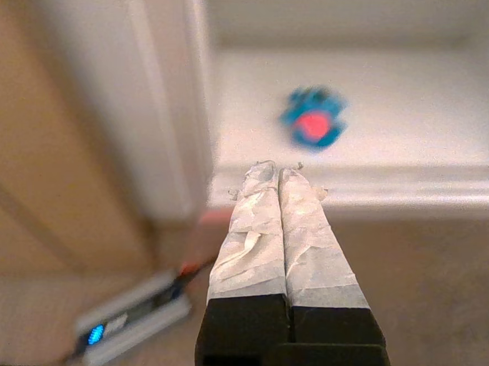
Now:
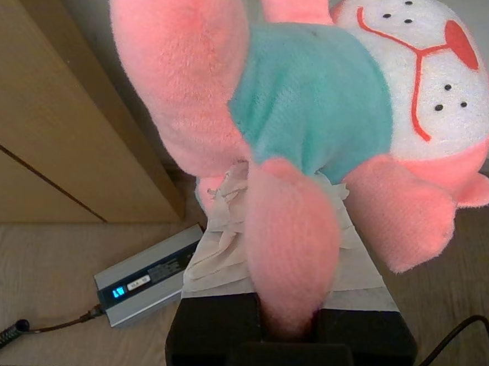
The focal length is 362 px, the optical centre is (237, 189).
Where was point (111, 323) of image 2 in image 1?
[90, 361]
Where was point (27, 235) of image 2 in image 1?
[8, 284]
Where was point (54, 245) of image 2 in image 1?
[34, 292]
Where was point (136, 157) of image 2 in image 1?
[121, 208]
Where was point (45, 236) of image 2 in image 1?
[26, 284]
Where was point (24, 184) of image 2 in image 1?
[18, 233]
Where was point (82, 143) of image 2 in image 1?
[78, 196]
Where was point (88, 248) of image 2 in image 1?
[67, 294]
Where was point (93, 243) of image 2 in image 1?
[72, 289]
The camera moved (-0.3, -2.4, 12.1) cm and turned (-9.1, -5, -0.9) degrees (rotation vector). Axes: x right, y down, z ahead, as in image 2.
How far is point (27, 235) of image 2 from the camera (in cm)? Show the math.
Same point in image 1: (8, 284)
Lens distortion: small
Without the rotation = (8, 284) rotated by (9.1, 5, 0.9) degrees = (54, 218)
Shift in x = 54 − 27 = 27 px
Pixels from centre = 54 − 237 = -183 px
Depth = (focal length × move right − pixels from centre × move ahead) / shift = (362 × (-0.3) − (-183) × 12.1) / 27 = (-108.6 − (-2214.3)) / 27 = 2105.7 / 27 = 78.0 cm
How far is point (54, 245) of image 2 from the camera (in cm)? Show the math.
Same point in image 1: (34, 292)
Lens distortion: small
Without the rotation = (34, 292) rotated by (9.1, 5, 0.9) degrees = (78, 226)
Shift in x = 78 − 54 = 24 px
Pixels from centre = 78 − 237 = -159 px
Depth = (focal length × move right − pixels from centre × move ahead) / shift = (362 × (-0.3) − (-159) × 12.1) / 24 = (-108.6 − (-1923.9)) / 24 = 1815.3 / 24 = 75.6 cm
